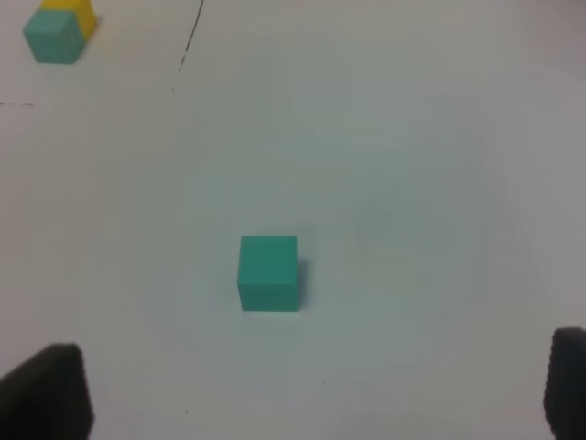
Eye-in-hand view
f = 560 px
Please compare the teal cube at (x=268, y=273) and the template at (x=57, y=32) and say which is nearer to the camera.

the teal cube

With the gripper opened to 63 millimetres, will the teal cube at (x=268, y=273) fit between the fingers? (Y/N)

Y

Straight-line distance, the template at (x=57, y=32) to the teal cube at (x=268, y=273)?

about 342 millimetres

